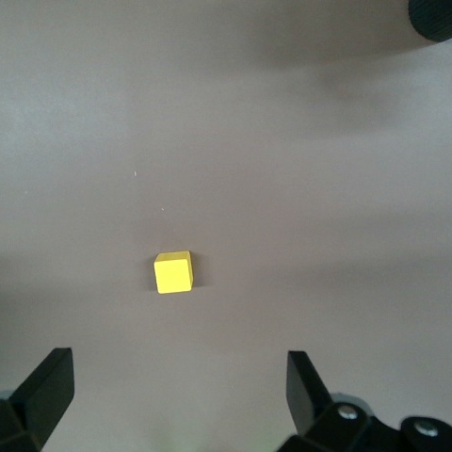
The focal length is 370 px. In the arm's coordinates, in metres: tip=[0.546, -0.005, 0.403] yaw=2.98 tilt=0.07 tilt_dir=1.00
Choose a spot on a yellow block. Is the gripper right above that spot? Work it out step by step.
Yellow block: pixel (172, 266)
Spot straight below the gripper: (205, 218)
Error right in the picture ≈ -0.047 m
Error up in the picture ≈ -0.061 m
Picture right, in the arm's axes = (cos(yaw), sin(yaw)) = (cos(2.98), sin(2.98)) = (-0.987, 0.161)
Picture up, in the arm's axes = (-sin(yaw), cos(yaw)) = (-0.161, -0.987)
Move = error right × picture right + error up × picture up = -0.047 × (-0.987, 0.161) + (-0.061) × (-0.161, -0.987) = (0.056, 0.053) m
New position = tip + move = (0.546, -0.005) + (0.056, 0.053) = (0.602, 0.048) m
Length of the move = √(0.056² + 0.053²) = 0.077 m
Lined up (within 0.02 m)? 0.077 ≥ 0.02, so no
